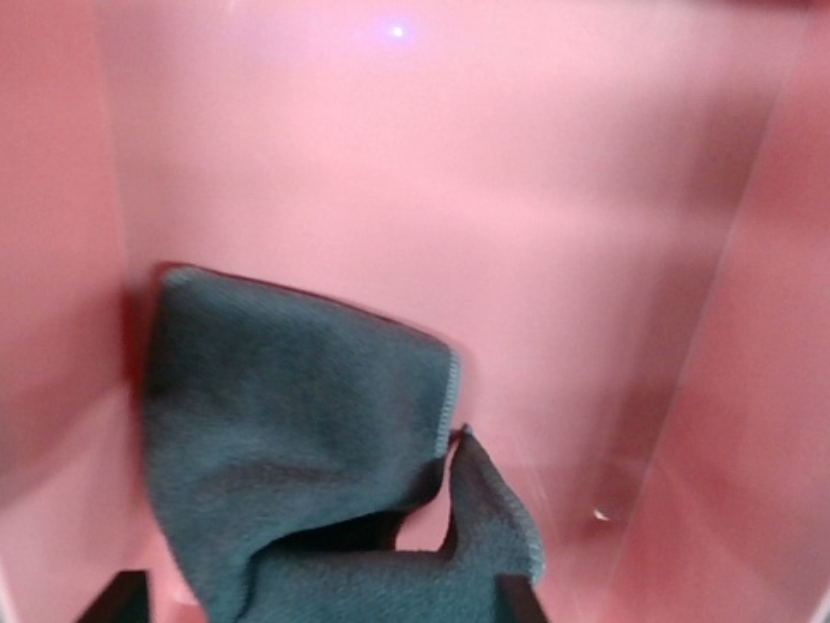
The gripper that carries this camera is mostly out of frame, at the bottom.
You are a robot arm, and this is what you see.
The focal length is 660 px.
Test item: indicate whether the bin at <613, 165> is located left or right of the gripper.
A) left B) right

B

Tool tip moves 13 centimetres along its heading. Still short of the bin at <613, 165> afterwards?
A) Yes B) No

B

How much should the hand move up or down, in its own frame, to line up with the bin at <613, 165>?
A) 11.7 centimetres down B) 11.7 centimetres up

B

